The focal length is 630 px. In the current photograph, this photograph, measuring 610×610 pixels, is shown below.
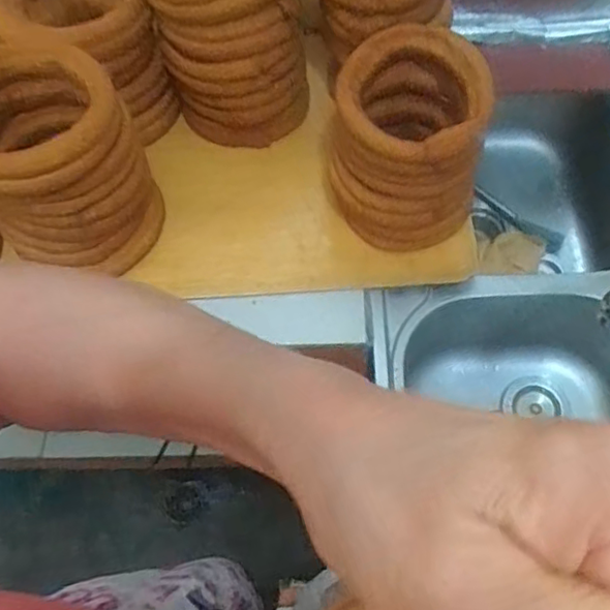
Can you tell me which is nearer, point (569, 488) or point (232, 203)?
point (569, 488)

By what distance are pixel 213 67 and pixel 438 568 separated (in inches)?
28.42

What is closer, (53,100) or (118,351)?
(118,351)

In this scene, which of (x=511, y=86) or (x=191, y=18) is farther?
(x=511, y=86)

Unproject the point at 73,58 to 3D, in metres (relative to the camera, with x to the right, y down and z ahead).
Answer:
(-0.237, -0.254, 0.674)

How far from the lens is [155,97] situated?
32.94 inches

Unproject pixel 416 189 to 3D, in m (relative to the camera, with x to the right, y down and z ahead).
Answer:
(0.119, -0.121, 0.667)

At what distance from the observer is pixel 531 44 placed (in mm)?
966

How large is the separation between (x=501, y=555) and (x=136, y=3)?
2.593ft

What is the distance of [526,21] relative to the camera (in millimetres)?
960

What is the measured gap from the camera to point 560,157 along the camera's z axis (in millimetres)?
1014

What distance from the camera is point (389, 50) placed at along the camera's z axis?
706mm

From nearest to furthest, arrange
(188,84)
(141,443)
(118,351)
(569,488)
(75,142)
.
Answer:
(569,488), (118,351), (75,142), (188,84), (141,443)

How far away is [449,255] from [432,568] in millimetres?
665

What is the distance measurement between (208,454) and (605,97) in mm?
859

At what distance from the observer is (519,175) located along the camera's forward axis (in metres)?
1.058

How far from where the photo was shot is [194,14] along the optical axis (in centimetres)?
71.3

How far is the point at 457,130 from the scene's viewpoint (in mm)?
611

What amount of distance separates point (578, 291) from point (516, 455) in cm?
67.1

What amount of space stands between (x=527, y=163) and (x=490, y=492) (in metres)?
1.009

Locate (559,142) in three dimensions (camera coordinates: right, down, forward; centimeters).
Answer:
(40.9, -25.9, 100.0)

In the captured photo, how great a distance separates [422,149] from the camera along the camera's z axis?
2.025 feet

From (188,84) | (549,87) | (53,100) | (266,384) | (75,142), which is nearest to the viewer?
(266,384)
